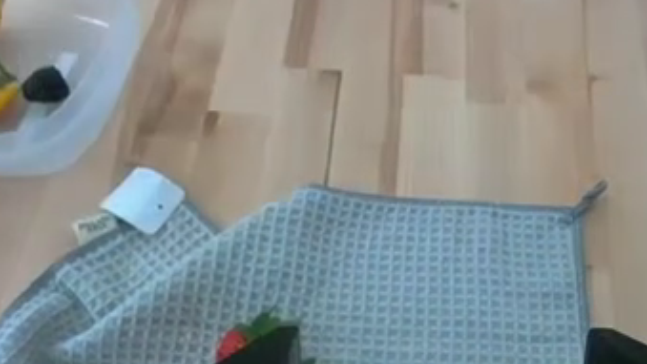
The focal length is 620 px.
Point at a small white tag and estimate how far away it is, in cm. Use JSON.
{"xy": [144, 201], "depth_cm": 37.2}
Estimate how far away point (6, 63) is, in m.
0.421
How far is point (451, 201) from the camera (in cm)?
38.7
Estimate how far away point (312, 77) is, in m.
0.432
